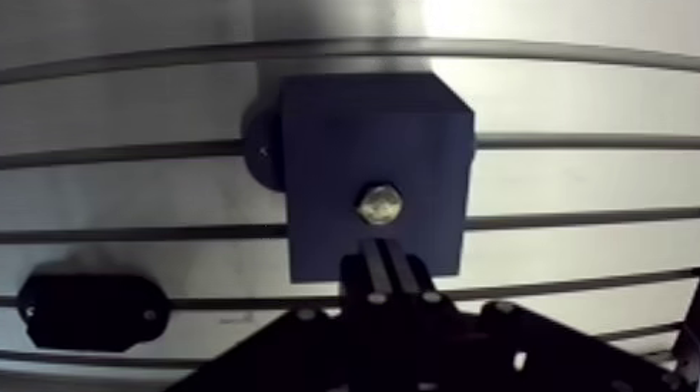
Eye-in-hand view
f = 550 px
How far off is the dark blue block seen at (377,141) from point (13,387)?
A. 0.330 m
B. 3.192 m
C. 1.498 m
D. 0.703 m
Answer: A
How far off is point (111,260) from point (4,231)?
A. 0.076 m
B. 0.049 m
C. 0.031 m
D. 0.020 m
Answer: A
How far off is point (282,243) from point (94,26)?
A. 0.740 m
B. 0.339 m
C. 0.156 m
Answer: C
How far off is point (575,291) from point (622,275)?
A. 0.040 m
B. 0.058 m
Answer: A
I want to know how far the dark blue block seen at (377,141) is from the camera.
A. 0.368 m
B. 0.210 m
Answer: B
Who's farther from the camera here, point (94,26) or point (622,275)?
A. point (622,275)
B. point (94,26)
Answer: A
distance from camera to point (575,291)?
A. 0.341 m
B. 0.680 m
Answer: A
